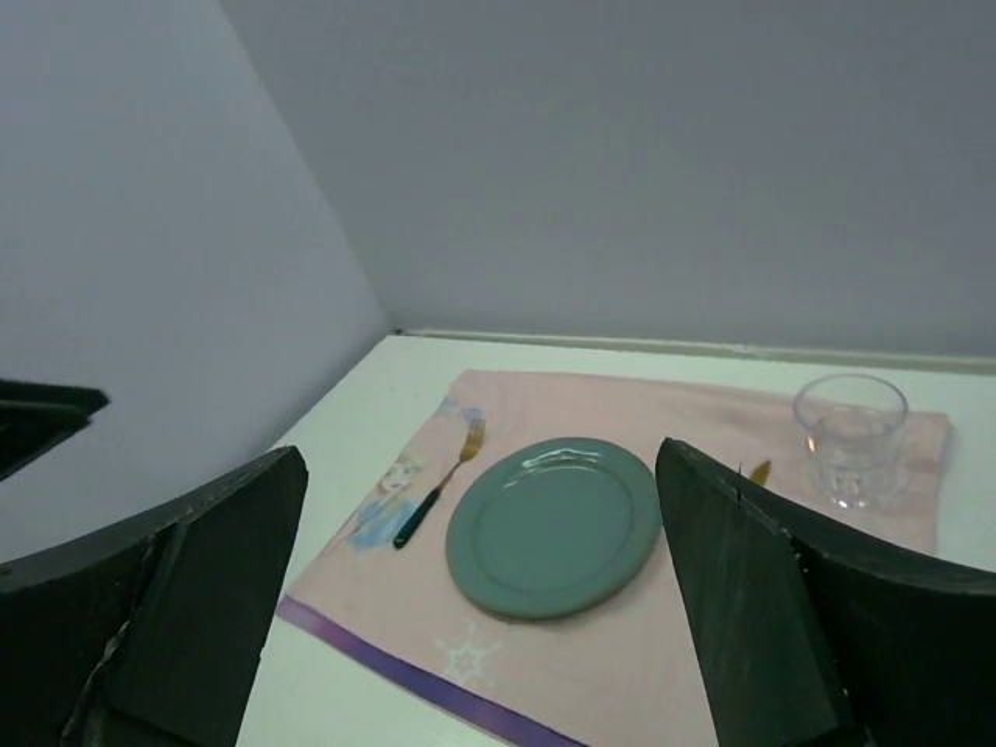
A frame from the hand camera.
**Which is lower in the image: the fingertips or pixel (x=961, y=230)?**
The fingertips are lower in the image.

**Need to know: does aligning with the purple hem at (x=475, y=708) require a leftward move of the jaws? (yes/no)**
yes

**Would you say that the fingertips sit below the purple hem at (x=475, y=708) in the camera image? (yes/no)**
No.

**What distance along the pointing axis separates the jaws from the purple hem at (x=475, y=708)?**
0.03 m or so.

